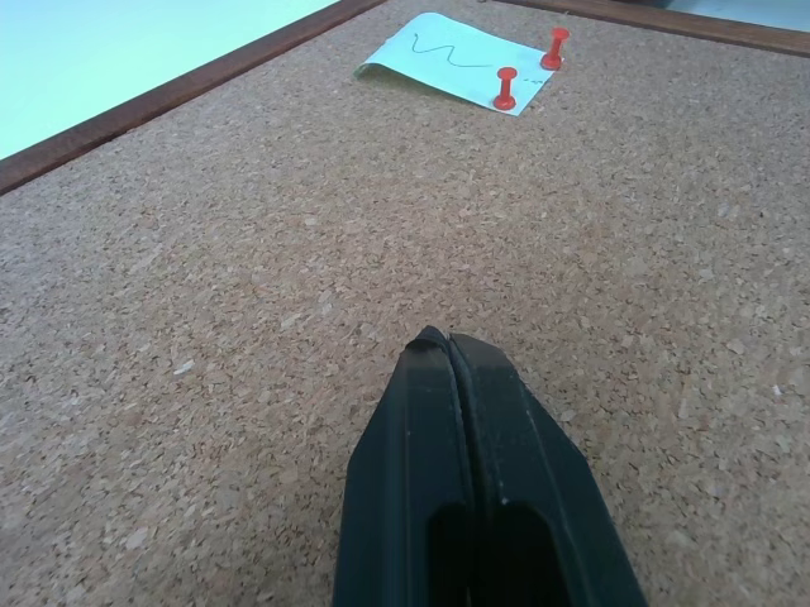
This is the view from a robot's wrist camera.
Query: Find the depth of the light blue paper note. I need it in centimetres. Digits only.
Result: 19.7
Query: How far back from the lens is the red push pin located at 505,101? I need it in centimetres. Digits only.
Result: 17.5
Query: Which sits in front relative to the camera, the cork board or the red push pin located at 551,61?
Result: cork board
